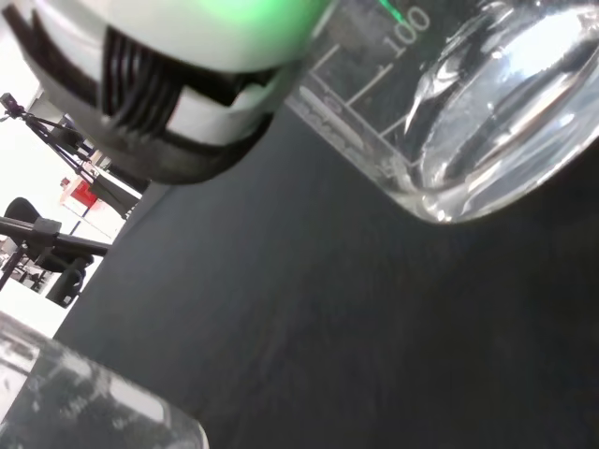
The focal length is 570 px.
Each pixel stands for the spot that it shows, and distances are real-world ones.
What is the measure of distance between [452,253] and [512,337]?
1.53 inches

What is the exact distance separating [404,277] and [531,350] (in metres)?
0.056

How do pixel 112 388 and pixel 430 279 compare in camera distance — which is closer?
pixel 430 279

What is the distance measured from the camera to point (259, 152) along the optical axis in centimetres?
41.6

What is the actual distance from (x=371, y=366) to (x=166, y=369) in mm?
158

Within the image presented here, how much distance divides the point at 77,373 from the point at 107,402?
0.013 metres

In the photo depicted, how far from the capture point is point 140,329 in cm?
37.4

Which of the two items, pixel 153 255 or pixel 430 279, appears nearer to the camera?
pixel 430 279

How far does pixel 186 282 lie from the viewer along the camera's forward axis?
14.12 inches

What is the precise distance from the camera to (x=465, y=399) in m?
0.126

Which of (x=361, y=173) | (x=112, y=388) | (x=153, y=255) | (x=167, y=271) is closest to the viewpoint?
(x=112, y=388)

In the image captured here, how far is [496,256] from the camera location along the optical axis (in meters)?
0.147

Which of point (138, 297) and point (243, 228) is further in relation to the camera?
point (138, 297)

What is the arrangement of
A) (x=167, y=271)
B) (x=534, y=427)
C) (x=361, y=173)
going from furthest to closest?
(x=167, y=271)
(x=361, y=173)
(x=534, y=427)

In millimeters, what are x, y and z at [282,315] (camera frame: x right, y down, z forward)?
(-8, 35, 222)

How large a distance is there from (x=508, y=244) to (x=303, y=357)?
79mm

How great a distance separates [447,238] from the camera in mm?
168

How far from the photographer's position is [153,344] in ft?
1.092

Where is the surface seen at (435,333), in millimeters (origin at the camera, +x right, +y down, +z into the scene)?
(34, 28, 147)

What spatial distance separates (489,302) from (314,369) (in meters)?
0.065

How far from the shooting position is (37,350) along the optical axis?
6.83 inches

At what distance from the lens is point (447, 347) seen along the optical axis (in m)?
0.141

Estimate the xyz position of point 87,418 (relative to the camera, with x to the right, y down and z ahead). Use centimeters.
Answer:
(-6.4, 5.8, 17.3)
